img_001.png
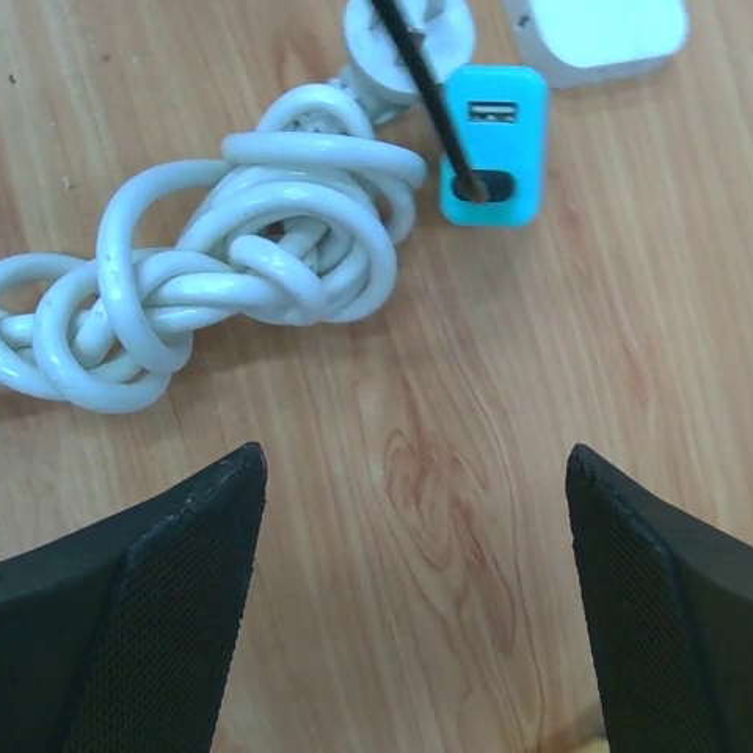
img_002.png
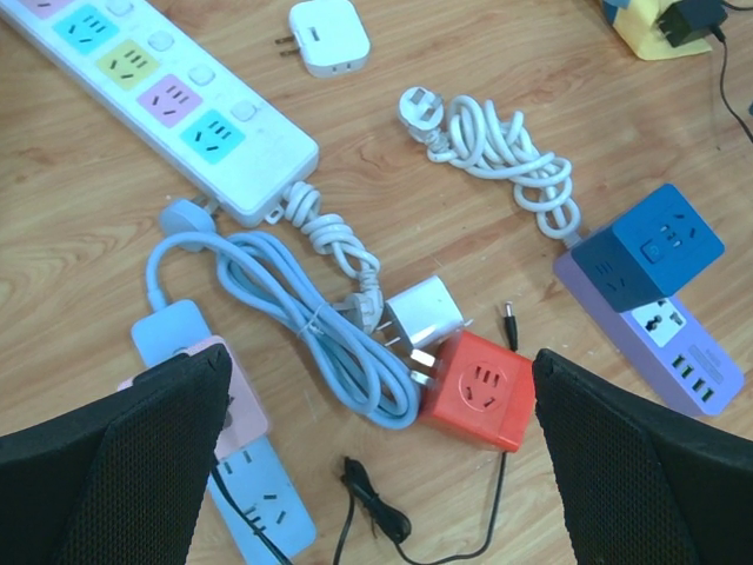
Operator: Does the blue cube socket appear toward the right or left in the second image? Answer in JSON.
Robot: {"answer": "right"}
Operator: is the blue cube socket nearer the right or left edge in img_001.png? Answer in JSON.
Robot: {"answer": "right"}
